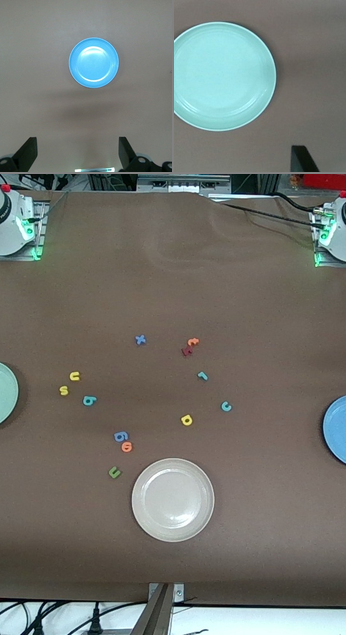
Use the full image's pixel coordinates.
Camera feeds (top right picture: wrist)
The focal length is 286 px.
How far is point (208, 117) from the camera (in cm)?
52.2
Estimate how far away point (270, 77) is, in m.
0.492
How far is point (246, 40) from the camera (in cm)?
48.3
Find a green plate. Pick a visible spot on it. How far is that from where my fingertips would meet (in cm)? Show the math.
Where the fingertips would meet: pixel (210, 151), depth ~ 16.4 cm
Green plate: pixel (217, 75), depth ~ 50.6 cm
Ahead = object depth - fingertip depth = 50.6 - 16.4 = 34.2 cm
Right of the fingertips ~ -0.9 cm
Down from the fingertips ~ -1.2 cm
Straight-line distance = sqrt(ahead**2 + right**2 + down**2) = sqrt(34.2**2 + (-0.9)**2 + (-1.2)**2) = 34.2 cm
